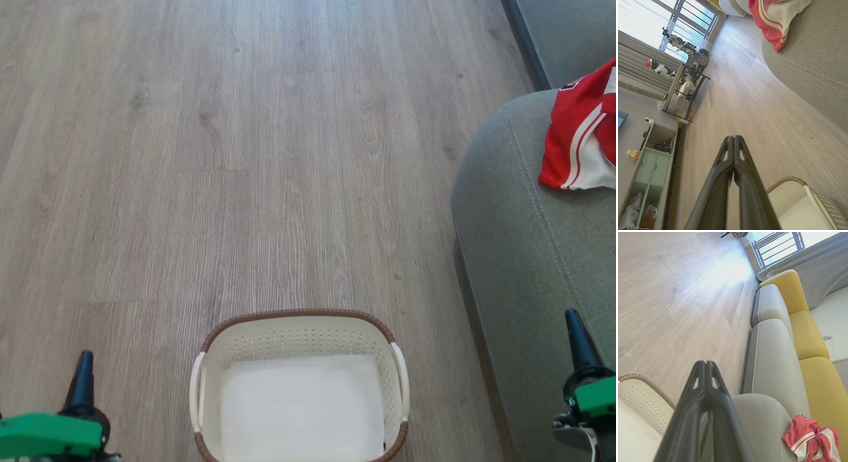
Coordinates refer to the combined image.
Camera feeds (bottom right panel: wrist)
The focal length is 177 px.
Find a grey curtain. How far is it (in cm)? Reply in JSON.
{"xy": [834, 267], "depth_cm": 308.4}
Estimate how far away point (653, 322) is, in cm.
73.1
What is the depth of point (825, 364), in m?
1.79
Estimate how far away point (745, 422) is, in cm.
65.4
